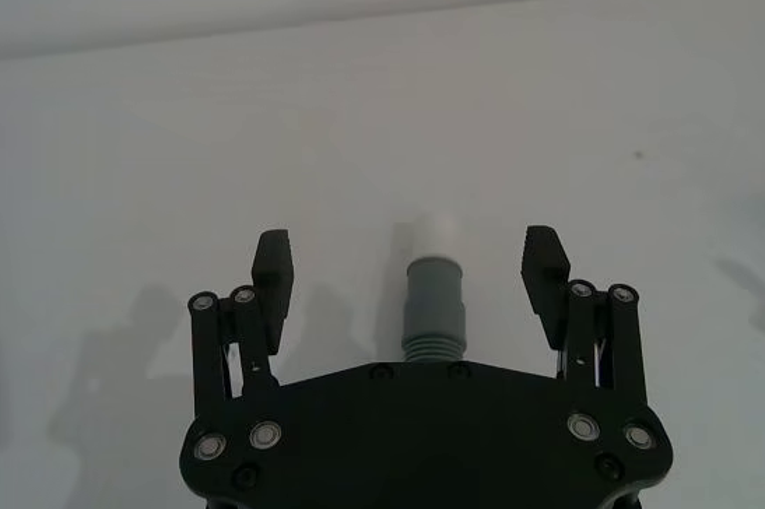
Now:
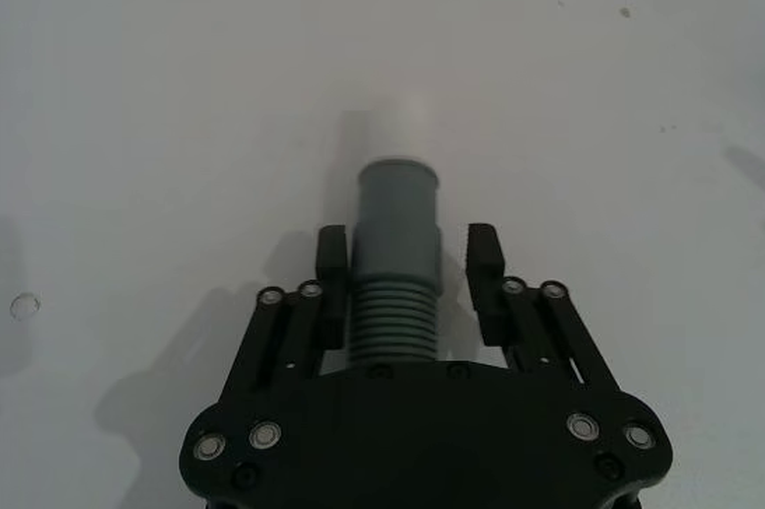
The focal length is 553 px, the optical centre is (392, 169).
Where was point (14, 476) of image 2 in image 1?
hidden
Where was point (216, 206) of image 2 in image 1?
[350, 319]
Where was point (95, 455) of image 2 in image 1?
hidden
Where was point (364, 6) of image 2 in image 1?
[443, 173]
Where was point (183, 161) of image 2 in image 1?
[327, 288]
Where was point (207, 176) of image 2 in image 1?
[344, 298]
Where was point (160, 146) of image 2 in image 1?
[311, 277]
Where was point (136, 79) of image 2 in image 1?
[293, 230]
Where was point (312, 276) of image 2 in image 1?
hidden
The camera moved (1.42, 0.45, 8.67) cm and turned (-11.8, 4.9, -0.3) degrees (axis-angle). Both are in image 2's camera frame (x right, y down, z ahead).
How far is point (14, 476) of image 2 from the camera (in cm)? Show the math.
In image 1: hidden, so can't triangulate
Depth ~ 12.9 cm
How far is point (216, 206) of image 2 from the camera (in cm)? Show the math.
In image 1: (350, 319)
Lens distortion: small
Without the rotation = (350, 319) rotated by (11.8, -4.9, 0.3) degrees = (304, 202)
Disparity in x = 304 - 216 = 88 px
Pixels from centre = 304 - 392 = -88 px
Depth = (focal length * move right - pixels from centre * move ahead) / disparity = (553 * 1.42 - (-88) * 8.67) / 88 = (785.26 - (-762.96)) / 88 = 1548.22 / 88 = 17.6 cm
